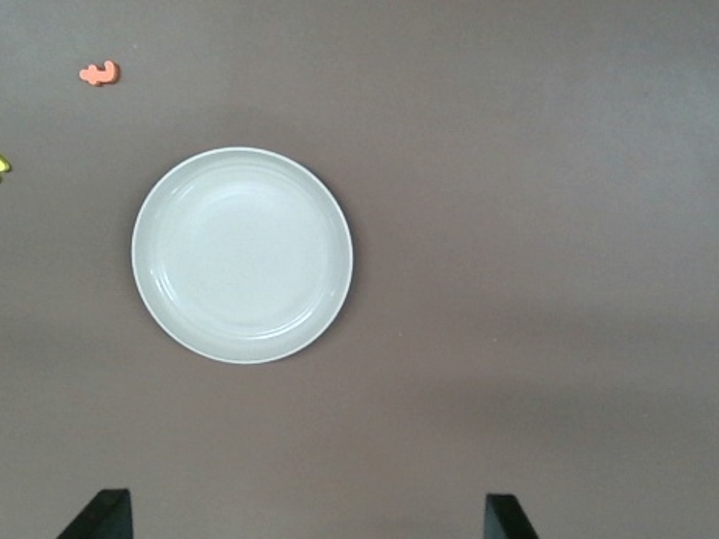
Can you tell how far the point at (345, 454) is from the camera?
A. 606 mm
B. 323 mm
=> A
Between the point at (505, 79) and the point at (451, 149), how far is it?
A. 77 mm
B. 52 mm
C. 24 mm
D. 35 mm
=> A
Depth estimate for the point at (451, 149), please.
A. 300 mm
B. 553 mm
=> B
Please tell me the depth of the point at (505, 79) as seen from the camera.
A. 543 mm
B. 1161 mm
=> A
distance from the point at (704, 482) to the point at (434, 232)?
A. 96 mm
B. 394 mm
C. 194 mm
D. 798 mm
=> B
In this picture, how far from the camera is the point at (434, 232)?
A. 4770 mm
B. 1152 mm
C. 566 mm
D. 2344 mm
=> C
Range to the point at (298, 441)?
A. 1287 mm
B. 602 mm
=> B
